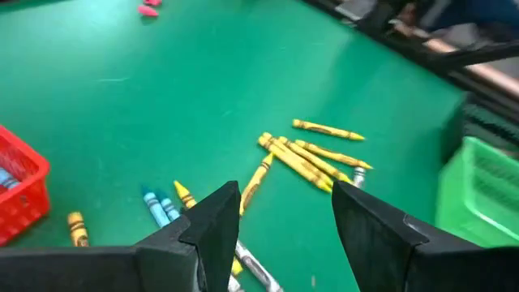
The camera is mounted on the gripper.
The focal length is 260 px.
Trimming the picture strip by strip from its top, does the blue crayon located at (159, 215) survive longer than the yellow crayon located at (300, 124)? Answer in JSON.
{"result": "yes"}
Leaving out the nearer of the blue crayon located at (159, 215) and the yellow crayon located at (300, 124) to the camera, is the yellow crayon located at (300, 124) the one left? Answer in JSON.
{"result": "yes"}
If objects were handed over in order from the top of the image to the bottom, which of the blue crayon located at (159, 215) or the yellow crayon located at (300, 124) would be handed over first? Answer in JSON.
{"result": "the yellow crayon"}
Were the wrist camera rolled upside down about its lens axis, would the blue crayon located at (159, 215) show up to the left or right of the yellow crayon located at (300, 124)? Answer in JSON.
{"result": "right"}
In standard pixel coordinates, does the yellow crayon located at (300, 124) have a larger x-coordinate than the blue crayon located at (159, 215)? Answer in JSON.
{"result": "yes"}
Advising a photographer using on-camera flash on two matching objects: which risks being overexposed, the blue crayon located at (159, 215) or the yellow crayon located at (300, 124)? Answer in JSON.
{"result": "the blue crayon"}
